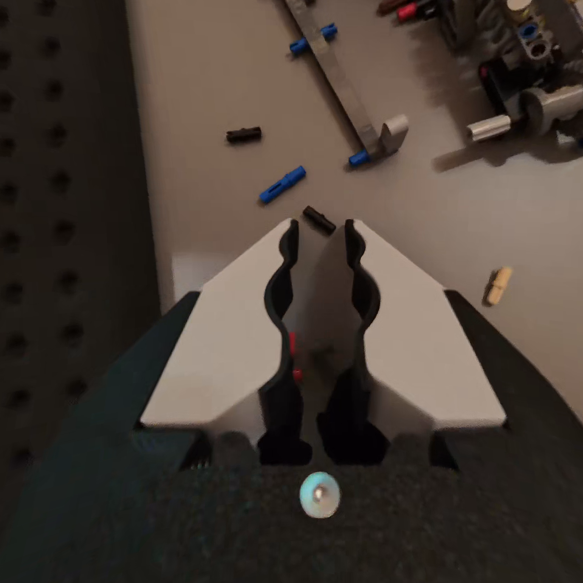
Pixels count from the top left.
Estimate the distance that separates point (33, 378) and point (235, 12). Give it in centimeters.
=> 19.0
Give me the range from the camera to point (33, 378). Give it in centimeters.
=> 15.1
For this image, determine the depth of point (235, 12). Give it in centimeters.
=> 16.4
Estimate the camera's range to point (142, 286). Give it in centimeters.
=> 15.6
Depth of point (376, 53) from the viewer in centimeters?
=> 15.0
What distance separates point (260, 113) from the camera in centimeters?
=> 16.0
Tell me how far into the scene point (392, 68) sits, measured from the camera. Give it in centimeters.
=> 14.9
